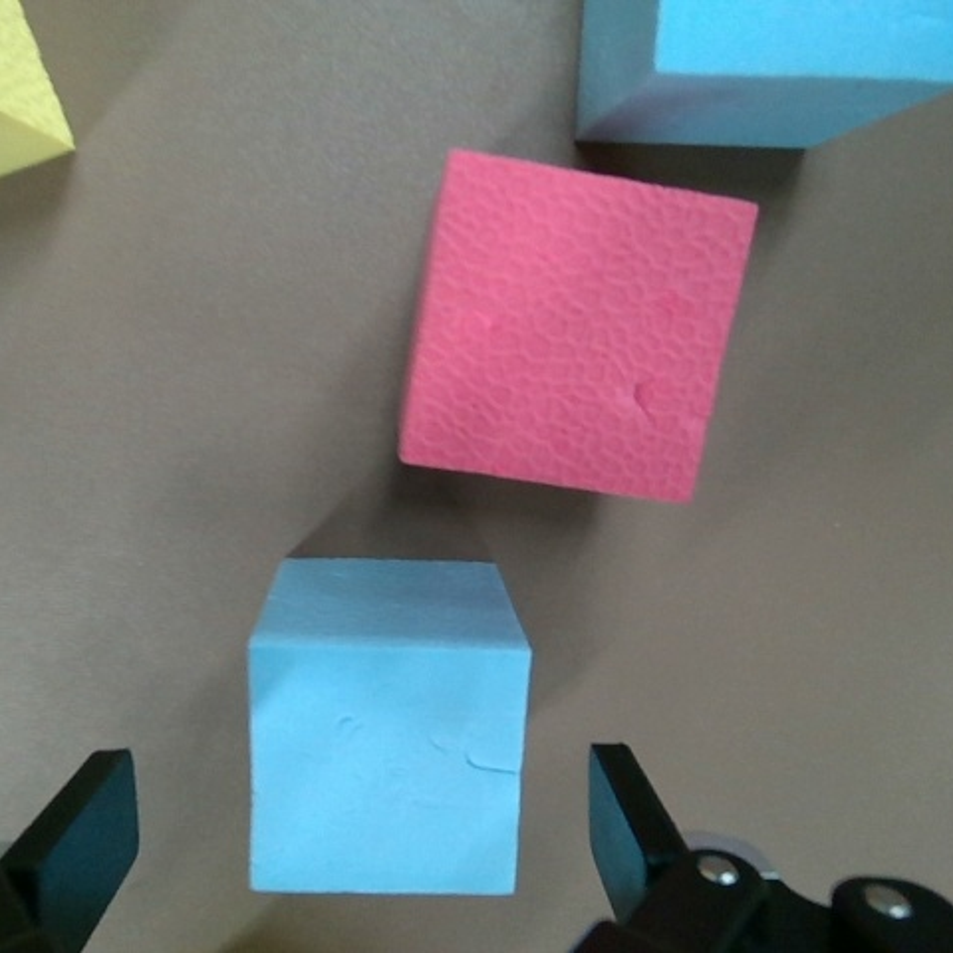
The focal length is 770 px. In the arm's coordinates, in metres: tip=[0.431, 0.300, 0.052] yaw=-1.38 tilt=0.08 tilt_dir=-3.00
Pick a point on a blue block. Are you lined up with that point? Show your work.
Blue block: at (388, 725)
Spot straight below the gripper: (362, 758)
Error right in the picture ~ 0.005 m
Error up in the picture ~ 0.007 m
Picture right, in the arm's axes = (cos(yaw), sin(yaw)) = (cos(-1.38), sin(-1.38)) = (0.190, -0.982)
Picture up, in the arm's axes = (-sin(yaw), cos(yaw)) = (0.982, 0.190)
Move = error right * picture right + error up * picture up = 0.005 * (0.190, -0.982) + 0.007 * (0.982, 0.190) = (0.008, -0.004) m
Target = tip + move = (0.431, 0.300) + (0.008, -0.004) = (0.439, 0.296) m
Distance to move = sqrt(0.008**2 + (-0.004)**2) = 0.009 m
Lined up (within 0.02 m)? 0.009 < 0.02, so yes
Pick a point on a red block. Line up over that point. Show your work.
Red block: at (578, 324)
Spot straight below the gripper: (362, 758)
Error right in the picture ~ 0.044 m
Error up in the picture ~ 0.090 m
Picture right, in the arm's axes = (cos(yaw), sin(yaw)) = (cos(-1.38), sin(-1.38)) = (0.190, -0.982)
Picture up, in the arm's axes = (-sin(yaw), cos(yaw)) = (0.982, 0.190)
Move = error right * picture right + error up * picture up = 0.044 * (0.190, -0.982) + 0.090 * (0.982, 0.190) = (0.097, -0.026) m
Target = tip + move = (0.431, 0.300) + (0.097, -0.026) = (0.528, 0.274) m
Distance to move = sqrt(0.097**2 + (-0.026)**2) = 0.100 m
Lined up already (within 0.02 m)? 0.100 >= 0.02, so no
